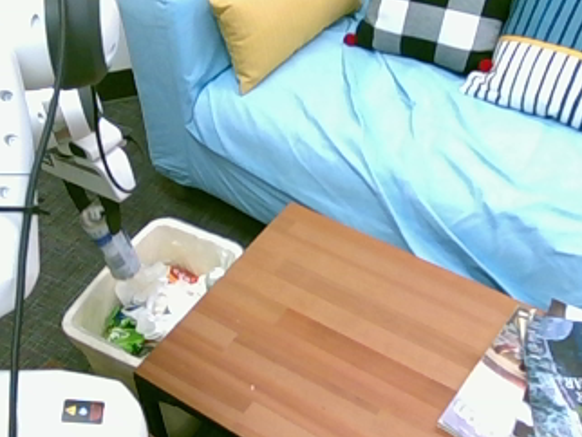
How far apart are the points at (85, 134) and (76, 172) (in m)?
0.17
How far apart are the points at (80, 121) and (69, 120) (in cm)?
1.4
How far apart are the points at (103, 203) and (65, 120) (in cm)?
22.8
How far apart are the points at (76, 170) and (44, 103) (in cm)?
20.3
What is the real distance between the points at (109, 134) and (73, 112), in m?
0.12
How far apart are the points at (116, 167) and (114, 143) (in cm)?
3.4
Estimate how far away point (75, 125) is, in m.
0.93
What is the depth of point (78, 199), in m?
1.18
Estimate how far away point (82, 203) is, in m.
1.18
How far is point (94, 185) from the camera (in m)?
1.09
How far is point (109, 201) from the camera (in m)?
1.14
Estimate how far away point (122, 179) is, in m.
1.06
